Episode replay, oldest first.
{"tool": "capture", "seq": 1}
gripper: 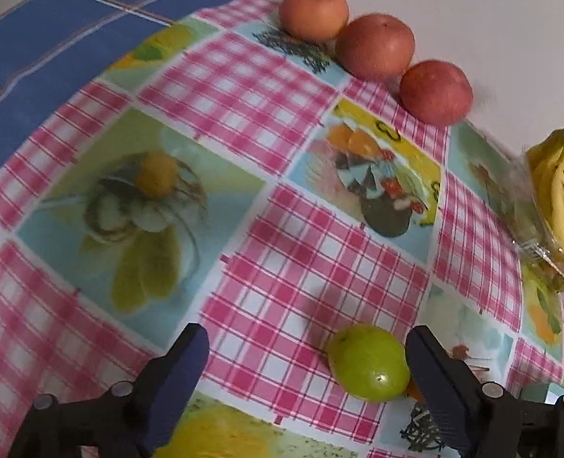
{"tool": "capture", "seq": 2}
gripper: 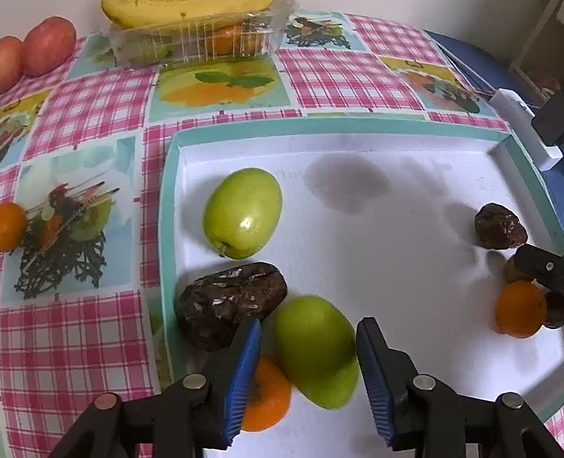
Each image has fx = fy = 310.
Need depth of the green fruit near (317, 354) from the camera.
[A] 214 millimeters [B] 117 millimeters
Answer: [B] 117 millimeters
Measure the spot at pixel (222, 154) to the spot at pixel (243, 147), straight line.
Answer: 14 millimeters.
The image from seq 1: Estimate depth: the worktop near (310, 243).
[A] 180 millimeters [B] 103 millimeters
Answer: [A] 180 millimeters
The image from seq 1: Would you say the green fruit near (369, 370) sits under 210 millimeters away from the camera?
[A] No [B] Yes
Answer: [B] Yes
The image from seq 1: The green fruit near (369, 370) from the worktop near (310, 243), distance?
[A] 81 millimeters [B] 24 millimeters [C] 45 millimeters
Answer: [A] 81 millimeters
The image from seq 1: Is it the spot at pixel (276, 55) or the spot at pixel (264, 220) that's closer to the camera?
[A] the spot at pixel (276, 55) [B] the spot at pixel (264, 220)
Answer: [B] the spot at pixel (264, 220)
